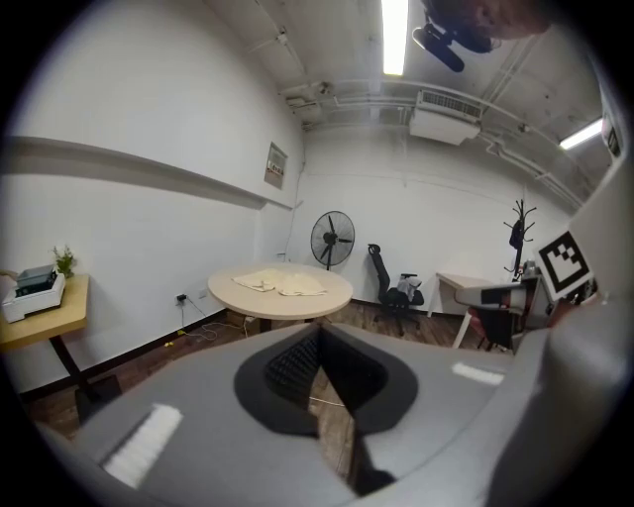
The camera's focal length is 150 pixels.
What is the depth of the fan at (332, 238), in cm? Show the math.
Physical span ≈ 71.7 cm
Edge pixels: (314, 256), (350, 221)
Span in pixels = √((350 − 314)² + (256 − 221)²) = 50 px
Distance from the camera = focal length × physical span ÷ span in pixels = 150 × 71.7 ÷ 50 = 215.1 cm
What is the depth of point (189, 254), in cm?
107.9
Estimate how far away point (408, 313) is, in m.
2.063
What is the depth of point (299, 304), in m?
0.679
